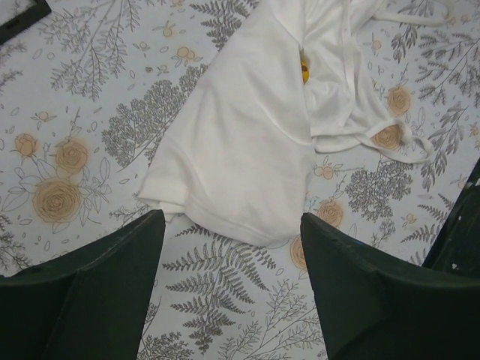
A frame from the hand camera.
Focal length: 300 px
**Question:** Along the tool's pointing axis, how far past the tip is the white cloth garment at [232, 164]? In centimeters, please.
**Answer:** 10.0 cm.

